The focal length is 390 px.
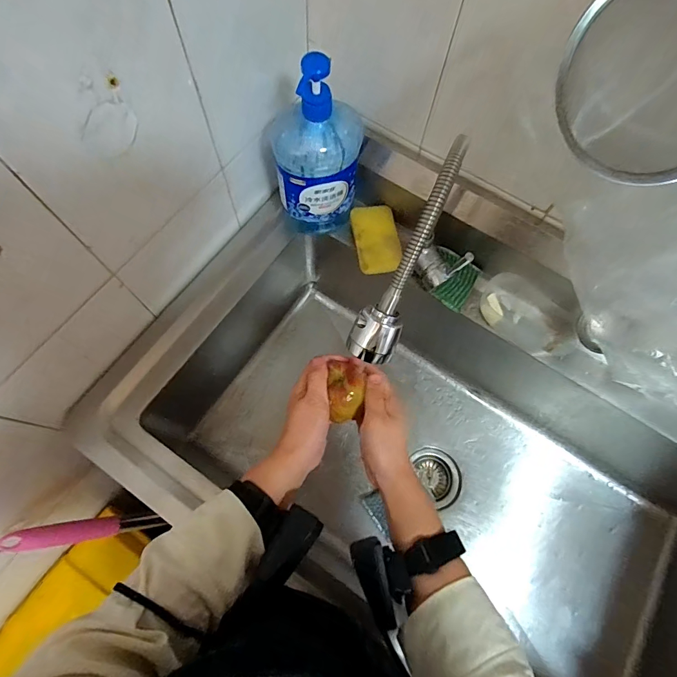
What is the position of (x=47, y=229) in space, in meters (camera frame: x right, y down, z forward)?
(-0.274, -0.102, 0.366)

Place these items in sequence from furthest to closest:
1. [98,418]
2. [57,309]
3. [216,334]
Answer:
[216,334], [98,418], [57,309]

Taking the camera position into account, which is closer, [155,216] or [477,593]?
[477,593]

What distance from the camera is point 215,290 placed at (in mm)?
600

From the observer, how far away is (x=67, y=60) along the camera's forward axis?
30.2 cm

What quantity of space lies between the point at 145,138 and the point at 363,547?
461 mm

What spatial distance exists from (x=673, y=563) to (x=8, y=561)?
1098 millimetres

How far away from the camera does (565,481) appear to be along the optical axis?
29.58 inches

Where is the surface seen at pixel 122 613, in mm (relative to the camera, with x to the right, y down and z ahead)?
(-162, 207, 293)

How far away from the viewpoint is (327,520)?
721mm

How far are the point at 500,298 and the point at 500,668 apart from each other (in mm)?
475

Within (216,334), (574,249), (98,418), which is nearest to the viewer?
(574,249)

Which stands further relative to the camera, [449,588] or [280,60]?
[280,60]

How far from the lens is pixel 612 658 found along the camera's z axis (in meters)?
0.648

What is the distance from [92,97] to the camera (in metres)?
0.334

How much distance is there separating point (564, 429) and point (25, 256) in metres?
0.827

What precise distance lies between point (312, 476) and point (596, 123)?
68.3cm

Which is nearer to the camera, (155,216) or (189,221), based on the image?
(155,216)

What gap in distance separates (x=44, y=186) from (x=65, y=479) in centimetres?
50.7

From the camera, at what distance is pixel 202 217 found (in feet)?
1.789

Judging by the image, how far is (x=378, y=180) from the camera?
644mm

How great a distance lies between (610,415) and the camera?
0.606 meters

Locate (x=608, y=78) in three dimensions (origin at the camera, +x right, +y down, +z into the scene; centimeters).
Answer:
(19.0, -18.3, 27.3)
